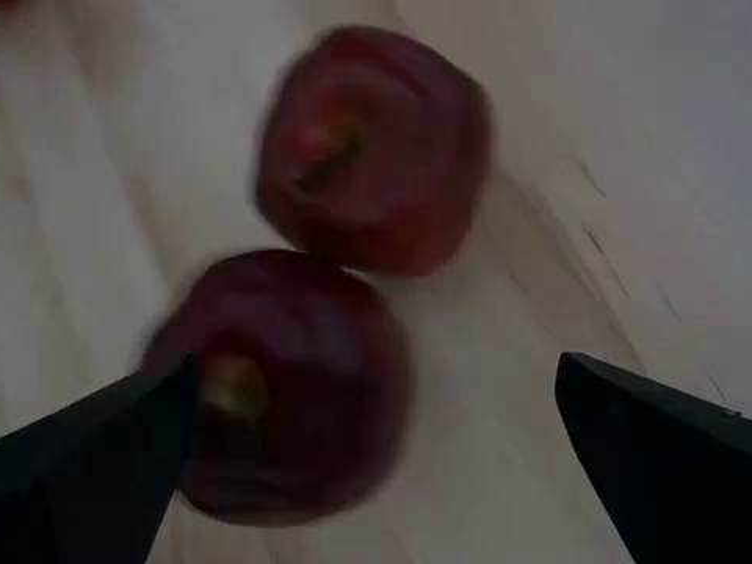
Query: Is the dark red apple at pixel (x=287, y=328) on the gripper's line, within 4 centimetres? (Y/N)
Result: Y
